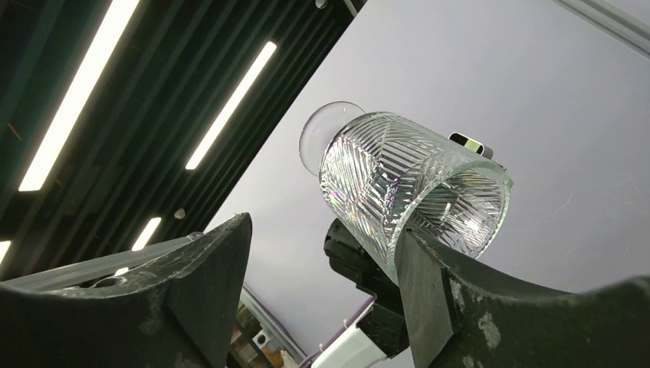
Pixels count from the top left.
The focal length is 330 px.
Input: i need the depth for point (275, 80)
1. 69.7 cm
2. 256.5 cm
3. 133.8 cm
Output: 2
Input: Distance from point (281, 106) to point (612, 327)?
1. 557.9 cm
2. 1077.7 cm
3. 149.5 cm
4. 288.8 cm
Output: 4
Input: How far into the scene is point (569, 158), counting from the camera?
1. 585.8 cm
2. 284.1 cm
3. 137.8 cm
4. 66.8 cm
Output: 4
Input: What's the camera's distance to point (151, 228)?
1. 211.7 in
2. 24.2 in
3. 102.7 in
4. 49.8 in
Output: 3
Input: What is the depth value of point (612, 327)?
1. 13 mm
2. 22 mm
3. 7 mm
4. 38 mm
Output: 4
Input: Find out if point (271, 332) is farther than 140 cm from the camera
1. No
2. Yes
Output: 1
